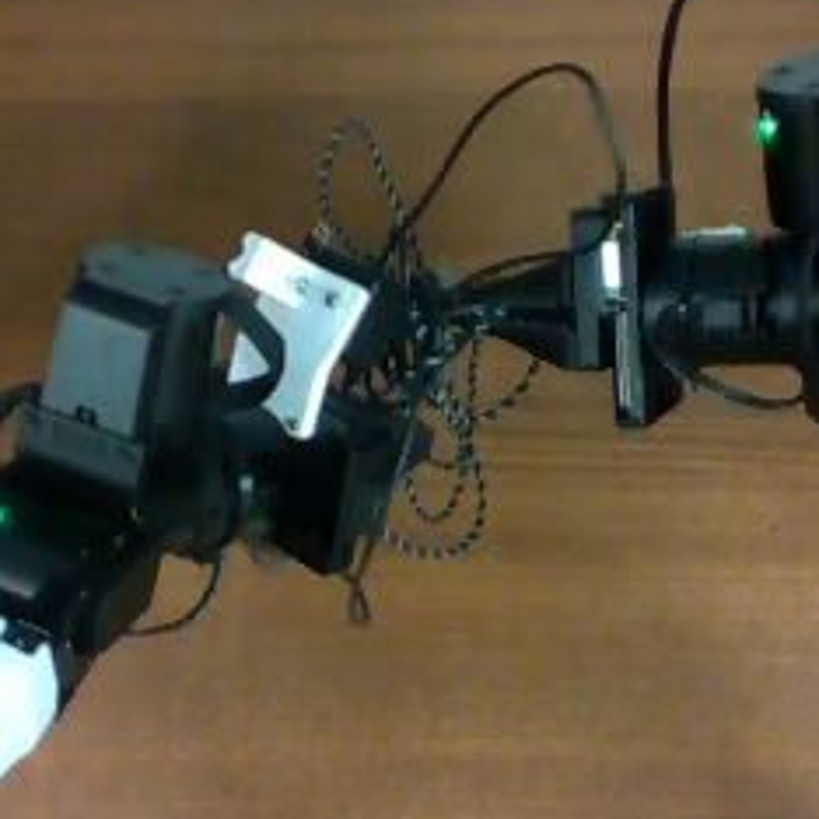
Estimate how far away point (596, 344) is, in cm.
68.6
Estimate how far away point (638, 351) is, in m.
0.68
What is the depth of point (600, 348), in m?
0.69
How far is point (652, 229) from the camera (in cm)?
69.0
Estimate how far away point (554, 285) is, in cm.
68.7
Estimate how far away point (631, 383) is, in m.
0.68
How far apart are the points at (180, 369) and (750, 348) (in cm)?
24.0
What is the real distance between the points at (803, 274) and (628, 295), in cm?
7.2
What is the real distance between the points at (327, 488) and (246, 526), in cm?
3.7
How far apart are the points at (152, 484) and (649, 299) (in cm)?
22.2
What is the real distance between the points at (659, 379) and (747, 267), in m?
0.07
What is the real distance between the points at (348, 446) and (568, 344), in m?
0.11
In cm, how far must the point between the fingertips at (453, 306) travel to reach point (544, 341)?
6.2
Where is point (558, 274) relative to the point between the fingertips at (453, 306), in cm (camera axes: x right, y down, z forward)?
4.3, -1.0, -5.9
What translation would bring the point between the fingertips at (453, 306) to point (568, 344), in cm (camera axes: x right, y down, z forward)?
4.7, 2.0, -5.6
